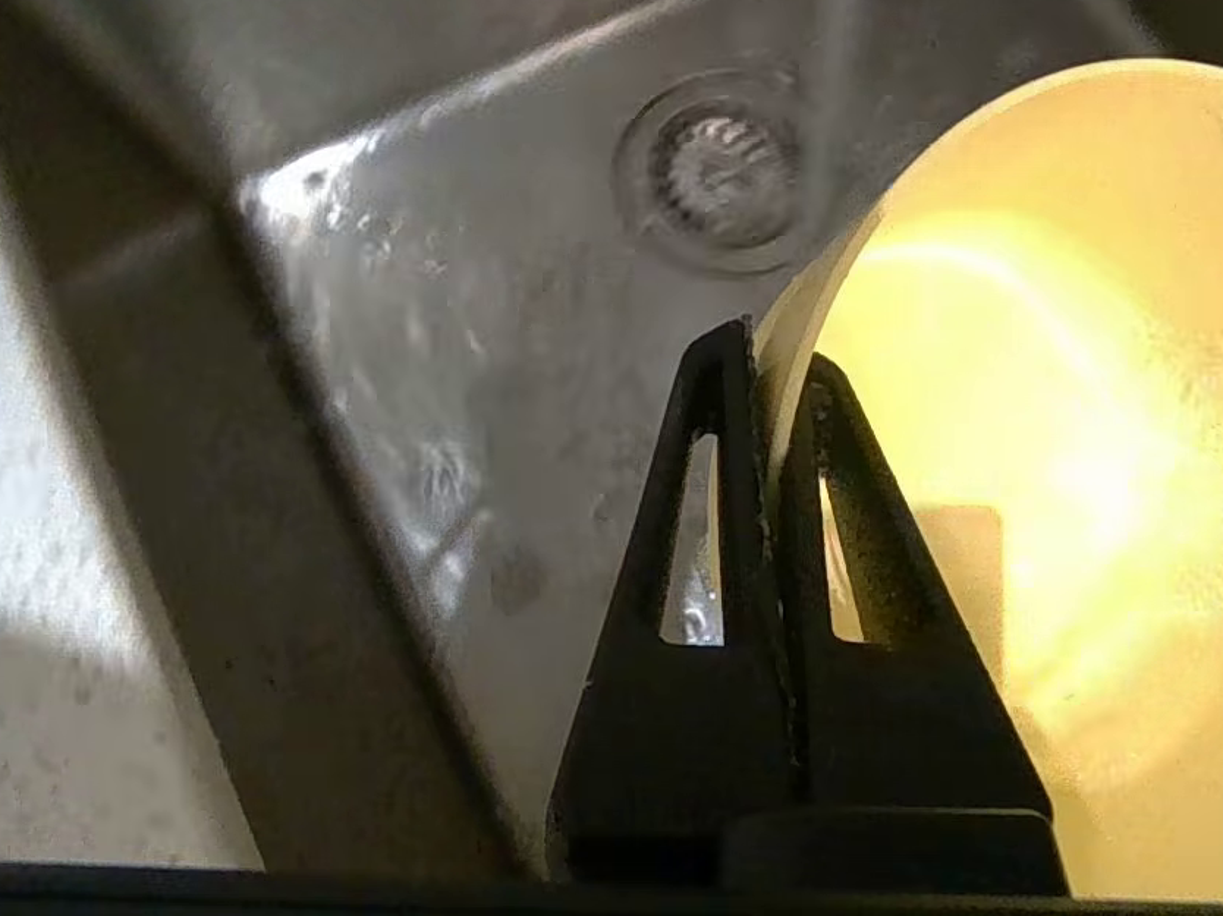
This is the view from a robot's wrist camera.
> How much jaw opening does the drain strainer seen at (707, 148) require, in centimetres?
8 centimetres
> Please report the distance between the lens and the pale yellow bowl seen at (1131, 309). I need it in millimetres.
161 millimetres
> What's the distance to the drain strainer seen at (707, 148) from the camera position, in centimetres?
43 centimetres
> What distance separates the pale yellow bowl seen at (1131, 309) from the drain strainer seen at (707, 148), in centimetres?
29 centimetres
